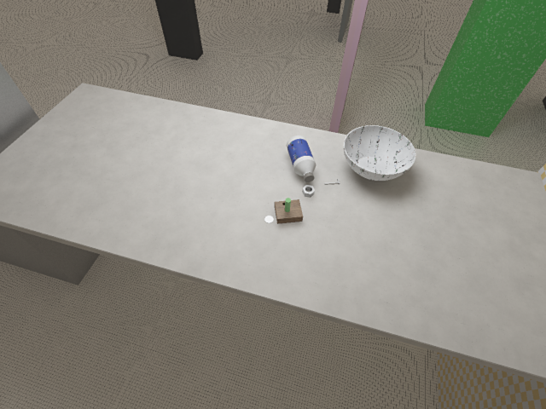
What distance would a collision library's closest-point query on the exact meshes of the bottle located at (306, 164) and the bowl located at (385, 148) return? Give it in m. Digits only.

0.089

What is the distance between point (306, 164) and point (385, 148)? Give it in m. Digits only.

0.284

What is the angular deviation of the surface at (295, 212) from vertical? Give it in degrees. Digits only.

89

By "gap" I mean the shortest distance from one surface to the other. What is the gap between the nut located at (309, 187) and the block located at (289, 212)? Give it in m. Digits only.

0.034

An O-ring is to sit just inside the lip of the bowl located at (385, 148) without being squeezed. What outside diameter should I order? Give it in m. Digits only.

0.206

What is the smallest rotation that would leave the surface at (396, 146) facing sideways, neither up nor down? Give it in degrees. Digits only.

31

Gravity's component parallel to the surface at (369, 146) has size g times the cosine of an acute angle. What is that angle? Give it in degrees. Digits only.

44

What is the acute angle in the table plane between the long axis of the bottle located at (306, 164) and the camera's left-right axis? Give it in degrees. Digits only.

78

